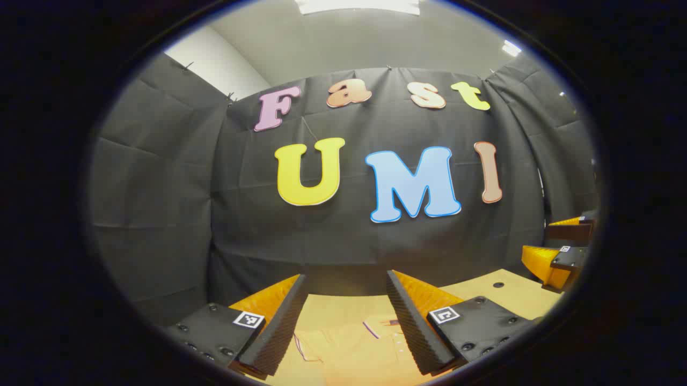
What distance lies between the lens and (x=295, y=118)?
0.834 meters

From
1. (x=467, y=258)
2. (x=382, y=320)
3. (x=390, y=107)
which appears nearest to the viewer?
(x=382, y=320)

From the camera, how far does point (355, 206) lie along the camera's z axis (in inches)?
27.53

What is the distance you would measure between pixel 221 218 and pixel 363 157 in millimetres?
855

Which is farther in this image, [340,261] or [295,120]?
[295,120]

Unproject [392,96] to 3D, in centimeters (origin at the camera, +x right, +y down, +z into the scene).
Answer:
(26.1, -61.0, 73.6)

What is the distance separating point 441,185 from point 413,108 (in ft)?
1.540

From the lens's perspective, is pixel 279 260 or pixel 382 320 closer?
pixel 382 320

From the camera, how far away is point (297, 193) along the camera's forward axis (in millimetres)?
760

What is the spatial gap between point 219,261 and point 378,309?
0.920m

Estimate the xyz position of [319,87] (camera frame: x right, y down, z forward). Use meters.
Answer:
(-0.147, -0.772, 0.845)

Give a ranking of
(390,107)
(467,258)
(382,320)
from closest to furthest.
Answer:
(382,320), (467,258), (390,107)

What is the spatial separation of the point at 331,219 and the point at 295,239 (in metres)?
0.201

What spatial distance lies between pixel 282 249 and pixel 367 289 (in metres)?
0.435

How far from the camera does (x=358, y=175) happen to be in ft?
2.354

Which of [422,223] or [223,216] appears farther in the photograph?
[223,216]

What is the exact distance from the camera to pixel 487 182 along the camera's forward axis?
591mm

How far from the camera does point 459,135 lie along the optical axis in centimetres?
64.3

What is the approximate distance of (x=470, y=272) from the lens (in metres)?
0.569

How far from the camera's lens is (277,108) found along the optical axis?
2.897 feet

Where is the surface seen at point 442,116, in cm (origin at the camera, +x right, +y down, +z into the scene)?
(49.8, -46.2, 66.7)

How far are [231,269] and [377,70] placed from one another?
1639 millimetres

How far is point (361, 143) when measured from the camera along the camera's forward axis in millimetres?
733
